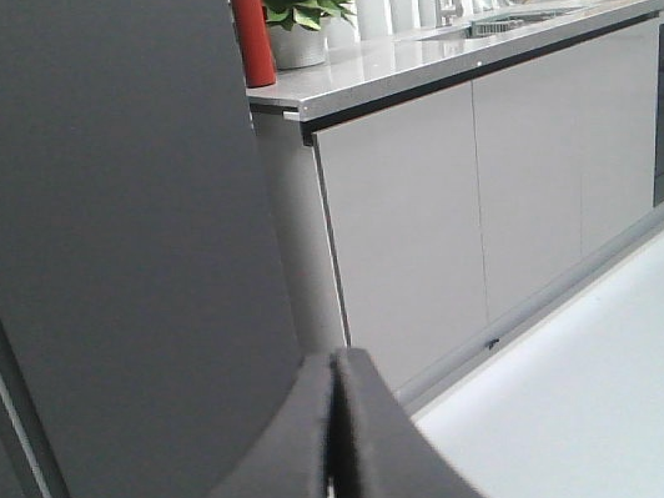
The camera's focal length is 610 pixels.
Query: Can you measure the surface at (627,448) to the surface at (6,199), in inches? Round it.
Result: The distance separating the surface at (627,448) and the surface at (6,199) is roughly 46 inches.
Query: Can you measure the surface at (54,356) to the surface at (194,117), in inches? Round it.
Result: The distance separating the surface at (54,356) and the surface at (194,117) is roughly 14 inches.
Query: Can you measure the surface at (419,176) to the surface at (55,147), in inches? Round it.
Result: The distance separating the surface at (419,176) and the surface at (55,147) is roughly 39 inches.
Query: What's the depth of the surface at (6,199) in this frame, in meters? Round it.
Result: From the lens, the surface at (6,199) is about 0.69 meters away.
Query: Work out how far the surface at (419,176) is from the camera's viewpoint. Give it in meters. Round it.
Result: The camera is separated from the surface at (419,176) by 1.54 meters.
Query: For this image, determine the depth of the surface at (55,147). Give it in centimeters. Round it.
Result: Looking through the camera, the surface at (55,147) is about 71 centimeters away.
